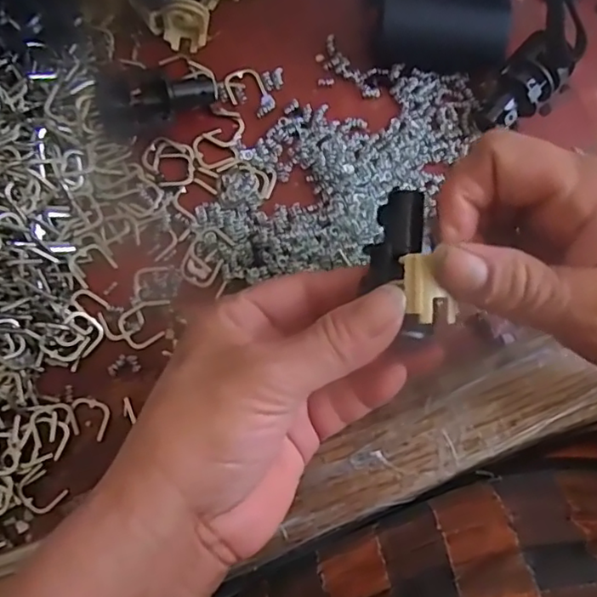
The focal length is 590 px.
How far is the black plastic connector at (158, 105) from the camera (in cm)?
28.0
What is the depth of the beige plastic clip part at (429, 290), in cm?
18.1
